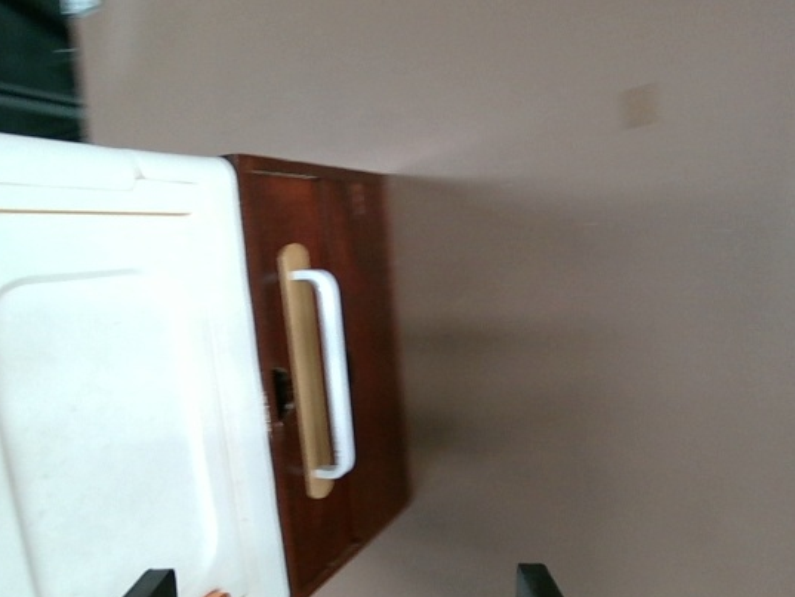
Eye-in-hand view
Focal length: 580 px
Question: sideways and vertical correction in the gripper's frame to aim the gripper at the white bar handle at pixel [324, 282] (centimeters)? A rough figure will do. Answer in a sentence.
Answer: To line the gripper up with the white bar handle at pixel [324, 282] in its own frame, it should move 3 cm to the left and 7 cm up.

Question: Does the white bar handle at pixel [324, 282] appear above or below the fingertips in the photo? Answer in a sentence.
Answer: The white bar handle at pixel [324, 282] appears above the fingertips in the photo.

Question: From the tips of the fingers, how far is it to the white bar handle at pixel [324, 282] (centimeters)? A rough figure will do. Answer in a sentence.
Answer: Right now, the white bar handle is 29 cm from the gripper tips.

